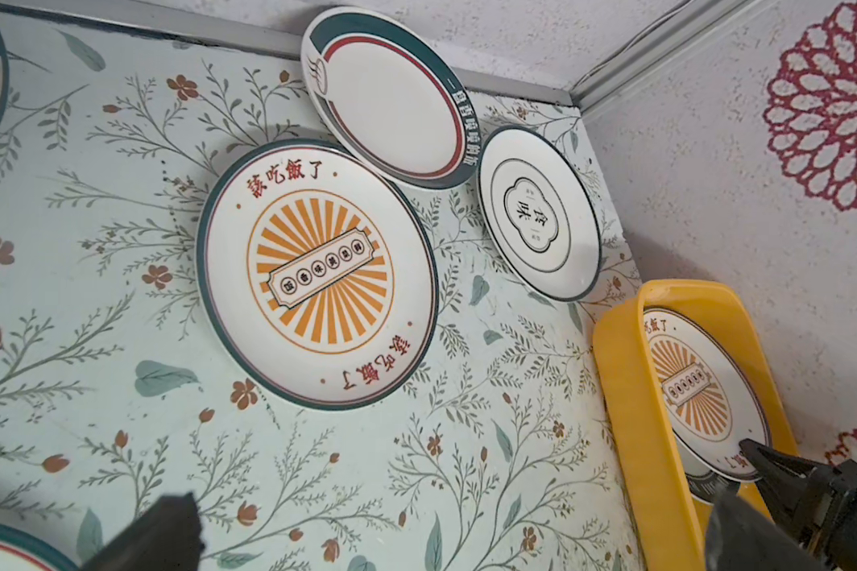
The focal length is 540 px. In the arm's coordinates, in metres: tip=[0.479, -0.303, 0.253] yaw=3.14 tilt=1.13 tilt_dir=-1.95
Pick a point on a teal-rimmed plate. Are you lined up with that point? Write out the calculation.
Teal-rimmed plate: pixel (391, 101)
Going straight down, the gripper lands at: (129, 549)
Offset right in the image: about 0.124 m
Offset up in the image: about 0.326 m
Image right, in the arm's axes = (cos(yaw), sin(yaw)) = (cos(3.14), sin(3.14)) = (-1.000, 0.002)
Image up, in the arm's axes = (-sin(yaw), cos(yaw)) = (-0.002, -1.000)
Move = offset right * image right + offset up * image up = 0.124 * (-1.000, 0.002) + 0.326 * (-0.002, -1.000) = (-0.125, -0.326) m
Target = tip + move = (0.479, -0.303) + (-0.125, -0.326) = (0.354, -0.629) m
Distance to move = sqrt((-0.125)^2 + (-0.326)^2) = 0.349 m
Lined up (within 0.02 m)? 0.349 >= 0.02, so no
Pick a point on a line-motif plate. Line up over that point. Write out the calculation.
Line-motif plate: pixel (316, 269)
Going straight down, the gripper lands at: (129, 549)
Offset right in the image: about 0.074 m
Offset up in the image: about 0.158 m
Image right, in the arm's axes = (cos(yaw), sin(yaw)) = (cos(3.14), sin(3.14)) = (-1.000, 0.002)
Image up, in the arm's axes = (-sin(yaw), cos(yaw)) = (-0.002, -1.000)
Move = offset right * image right + offset up * image up = 0.074 * (-1.000, 0.002) + 0.158 * (-0.002, -1.000) = (-0.074, -0.158) m
Target = tip + move = (0.479, -0.303) + (-0.074, -0.158) = (0.405, -0.461) m
Distance to move = sqrt((-0.074)^2 + (-0.158)^2) = 0.174 m
Lined up before the move (within 0.02 m)? 0.174 >= 0.02, so no
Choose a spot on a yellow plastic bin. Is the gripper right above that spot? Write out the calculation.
Yellow plastic bin: pixel (670, 514)
Going straight down, the gripper lands at: (129, 549)
Offset right in the image: about 0.394 m
Offset up in the image: about 0.021 m
Image right, in the arm's axes = (cos(yaw), sin(yaw)) = (cos(3.14), sin(3.14)) = (-1.000, 0.002)
Image up, in the arm's axes = (-sin(yaw), cos(yaw)) = (-0.002, -1.000)
Move = offset right * image right + offset up * image up = 0.394 * (-1.000, 0.002) + 0.021 * (-0.002, -1.000) = (-0.394, -0.020) m
Target = tip + move = (0.479, -0.303) + (-0.394, -0.020) = (0.085, -0.323) m
Distance to move = sqrt((-0.394)^2 + (-0.020)^2) = 0.395 m
Lined up (within 0.02 m)? 0.395 >= 0.02, so no
